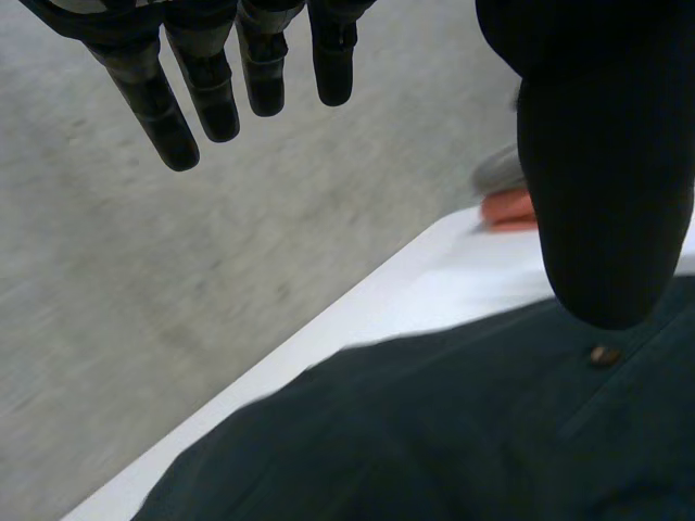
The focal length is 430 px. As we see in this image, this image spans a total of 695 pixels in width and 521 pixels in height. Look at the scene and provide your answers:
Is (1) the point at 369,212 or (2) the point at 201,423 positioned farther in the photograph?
(1) the point at 369,212

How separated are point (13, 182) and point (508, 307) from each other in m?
0.604

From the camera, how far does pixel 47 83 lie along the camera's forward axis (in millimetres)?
555

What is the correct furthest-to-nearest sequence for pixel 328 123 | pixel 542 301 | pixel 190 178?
pixel 328 123 → pixel 190 178 → pixel 542 301

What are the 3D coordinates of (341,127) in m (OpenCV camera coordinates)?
(-0.014, -0.267, 0.832)

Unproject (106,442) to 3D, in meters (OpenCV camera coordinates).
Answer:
(-0.316, 0.233, 0.552)

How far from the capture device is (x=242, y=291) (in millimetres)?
682

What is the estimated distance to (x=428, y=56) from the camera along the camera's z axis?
1001 mm

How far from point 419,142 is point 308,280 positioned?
43.0cm

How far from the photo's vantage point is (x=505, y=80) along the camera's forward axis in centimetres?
118.2

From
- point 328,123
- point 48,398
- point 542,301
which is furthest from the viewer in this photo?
point 328,123

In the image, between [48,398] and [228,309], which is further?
[228,309]

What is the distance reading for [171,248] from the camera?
625 mm

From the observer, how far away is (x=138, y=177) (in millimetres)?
608

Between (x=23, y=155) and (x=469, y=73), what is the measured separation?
980mm

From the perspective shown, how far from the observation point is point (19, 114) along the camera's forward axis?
533mm

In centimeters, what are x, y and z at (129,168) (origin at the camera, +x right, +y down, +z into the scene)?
(-31.1, -13.6, 60.2)

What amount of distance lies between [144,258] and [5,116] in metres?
0.236

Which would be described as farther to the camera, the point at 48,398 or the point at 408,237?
the point at 408,237

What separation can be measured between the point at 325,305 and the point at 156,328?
284 mm

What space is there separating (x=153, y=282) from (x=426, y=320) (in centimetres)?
38.6

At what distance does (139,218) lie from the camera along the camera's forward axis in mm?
603

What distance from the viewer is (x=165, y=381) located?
1.972 ft
